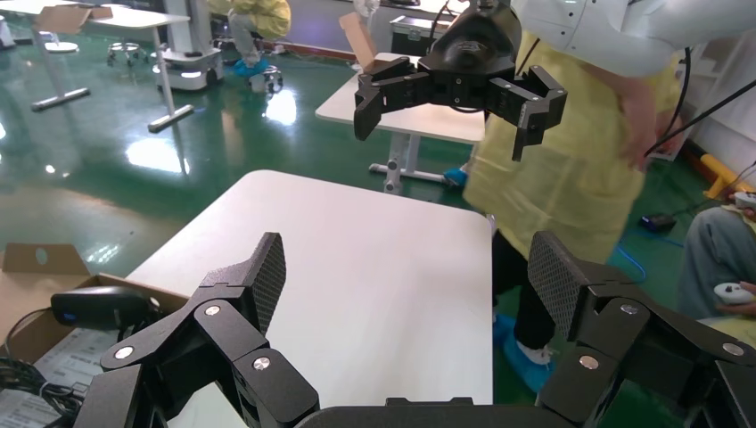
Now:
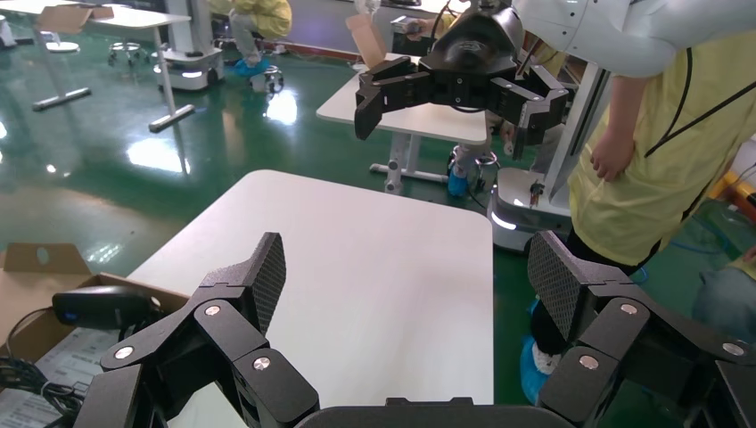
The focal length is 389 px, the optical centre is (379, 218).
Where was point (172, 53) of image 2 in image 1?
[171, 53]
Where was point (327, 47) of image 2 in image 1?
[326, 47]
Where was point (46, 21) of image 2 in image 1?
[45, 22]
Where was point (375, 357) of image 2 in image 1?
[374, 357]
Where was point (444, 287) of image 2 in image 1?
[443, 287]
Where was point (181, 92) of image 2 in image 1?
[180, 92]
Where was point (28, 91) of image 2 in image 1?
[27, 91]
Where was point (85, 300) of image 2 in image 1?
[83, 301]
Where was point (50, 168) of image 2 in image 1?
[49, 168]
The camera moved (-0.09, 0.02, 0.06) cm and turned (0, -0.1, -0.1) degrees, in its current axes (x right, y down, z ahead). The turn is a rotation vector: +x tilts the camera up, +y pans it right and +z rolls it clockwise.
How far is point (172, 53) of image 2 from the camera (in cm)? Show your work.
Match in image 1: (171, 53)
Lens distortion: small
Corrected for the turn = (171, 53) rotated by (0, 0.1, 0.1) degrees = (172, 53)
Disparity in x = 172 - 172 = 0 px, too small to triangulate
Depth by eye ≈ 353.8 cm
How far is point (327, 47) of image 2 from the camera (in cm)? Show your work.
Match in image 1: (326, 47)
Lens distortion: small
Corrected for the turn = (326, 47) rotated by (0, 0.1, 0.1) degrees = (327, 47)
Disparity in x = 327 - 327 = 0 px, too small to triangulate
Depth by eye ≈ 498.3 cm
